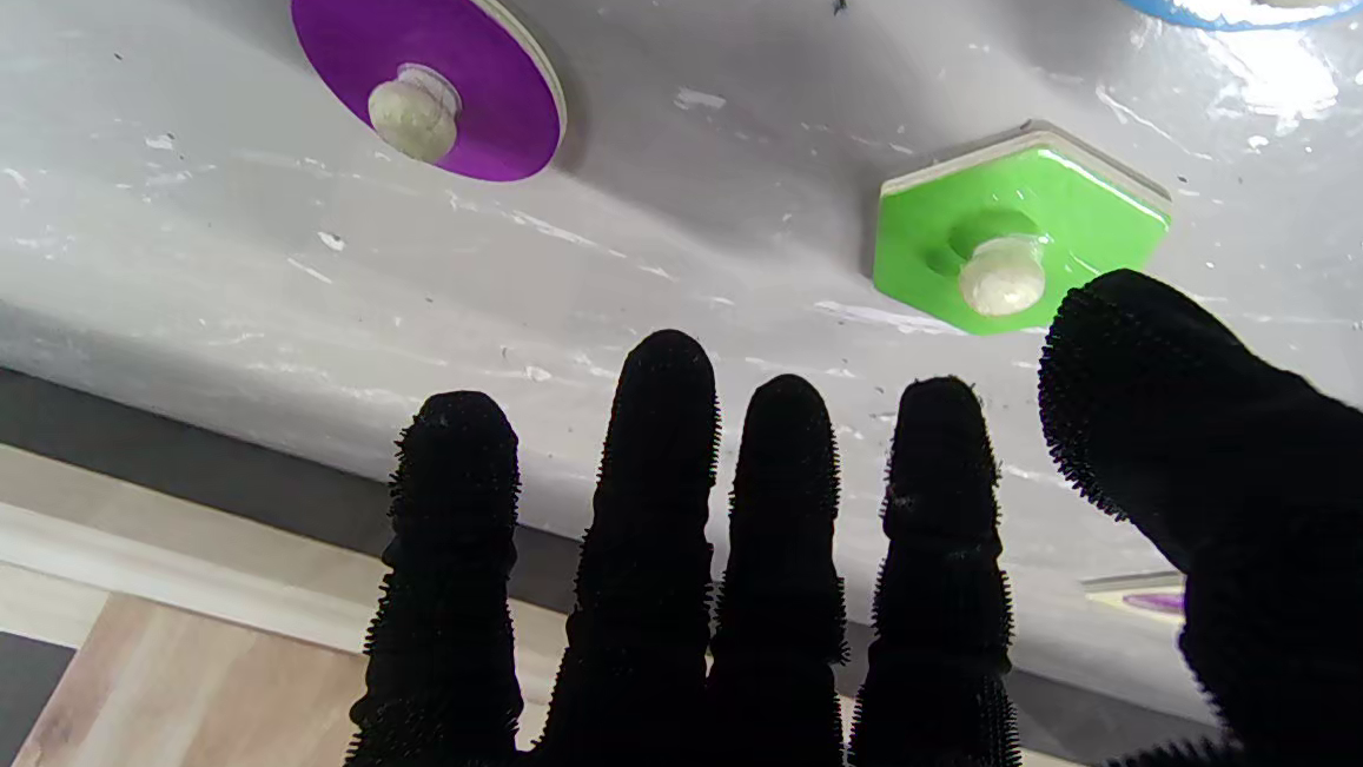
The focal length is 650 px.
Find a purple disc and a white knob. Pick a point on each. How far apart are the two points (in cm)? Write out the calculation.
Purple disc: pixel (379, 17), depth ≈ 9.6 cm
White knob: pixel (416, 101), depth ≈ 10.2 cm
Gap in the image plane ≈ 1.1 cm
Depth gap = 10.2 - 9.6 = 0.6 cm
Straight-line distance = √(gap in the image plane² + depth gap²) = √(1.1² + 0.6²) = 1.3 cm
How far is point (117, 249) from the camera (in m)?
0.198
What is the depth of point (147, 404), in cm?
39.3
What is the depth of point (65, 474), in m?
0.389
